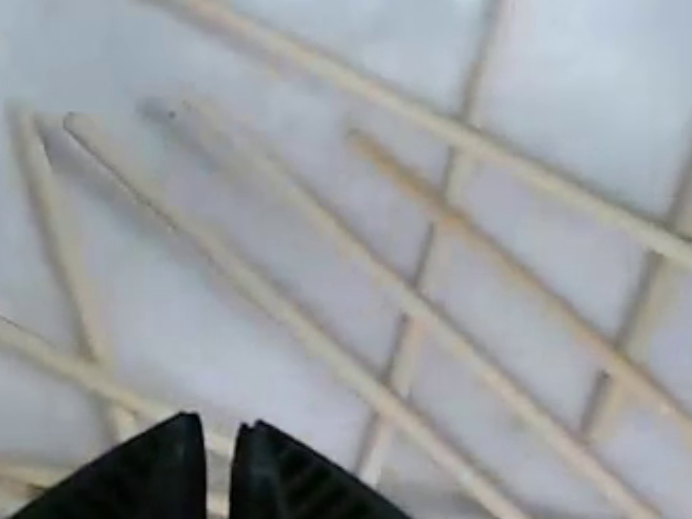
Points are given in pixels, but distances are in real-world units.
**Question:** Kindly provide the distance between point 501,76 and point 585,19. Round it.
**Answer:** roughly 0.03 m

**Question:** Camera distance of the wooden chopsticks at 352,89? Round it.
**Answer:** roughly 0.24 m

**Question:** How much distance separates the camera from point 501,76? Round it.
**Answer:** roughly 0.24 m

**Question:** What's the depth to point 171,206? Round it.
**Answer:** roughly 0.22 m

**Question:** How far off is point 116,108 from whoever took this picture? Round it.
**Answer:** roughly 0.23 m

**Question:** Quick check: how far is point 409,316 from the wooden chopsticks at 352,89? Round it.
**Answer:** roughly 0.06 m

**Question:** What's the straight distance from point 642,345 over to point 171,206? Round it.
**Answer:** roughly 0.12 m

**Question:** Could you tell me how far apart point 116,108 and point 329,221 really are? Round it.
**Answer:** roughly 0.06 m

